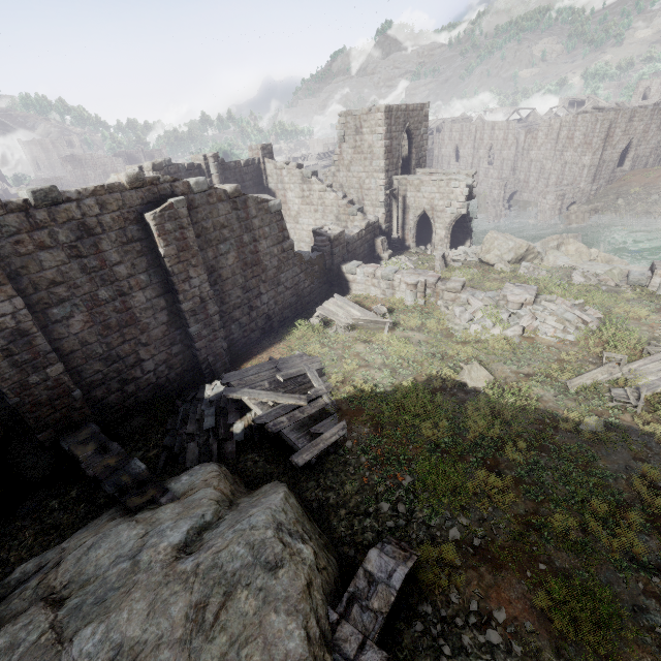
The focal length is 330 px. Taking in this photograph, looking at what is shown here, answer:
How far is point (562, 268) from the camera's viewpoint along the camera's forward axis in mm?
18484

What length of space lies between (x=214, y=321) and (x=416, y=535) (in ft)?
32.1

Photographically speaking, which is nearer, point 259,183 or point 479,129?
point 259,183

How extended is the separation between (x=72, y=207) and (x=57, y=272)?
1764mm

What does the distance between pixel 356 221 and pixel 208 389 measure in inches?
574

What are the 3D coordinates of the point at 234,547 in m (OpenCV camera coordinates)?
(-1.60, 3.63, 5.52)

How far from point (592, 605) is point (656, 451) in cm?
454

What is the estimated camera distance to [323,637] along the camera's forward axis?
498 cm

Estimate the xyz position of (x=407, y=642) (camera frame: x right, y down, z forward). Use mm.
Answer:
(1300, 5277, 5582)

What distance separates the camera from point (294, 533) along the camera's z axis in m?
6.11

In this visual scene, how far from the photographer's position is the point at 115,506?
755 centimetres

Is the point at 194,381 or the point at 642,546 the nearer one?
the point at 642,546

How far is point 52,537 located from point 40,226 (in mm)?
7775

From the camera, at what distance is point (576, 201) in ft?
126

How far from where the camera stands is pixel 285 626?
4863 millimetres

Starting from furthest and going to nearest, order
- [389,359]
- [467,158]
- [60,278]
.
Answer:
[467,158]
[389,359]
[60,278]

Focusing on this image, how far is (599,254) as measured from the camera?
858 inches

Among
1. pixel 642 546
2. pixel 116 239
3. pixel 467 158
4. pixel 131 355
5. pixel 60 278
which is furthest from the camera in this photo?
pixel 467 158

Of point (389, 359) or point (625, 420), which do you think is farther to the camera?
point (389, 359)

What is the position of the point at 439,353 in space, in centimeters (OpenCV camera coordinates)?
(418, 89, 1268)

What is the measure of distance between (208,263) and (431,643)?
39.9 ft

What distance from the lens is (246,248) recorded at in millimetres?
13781

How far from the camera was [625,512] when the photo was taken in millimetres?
6891
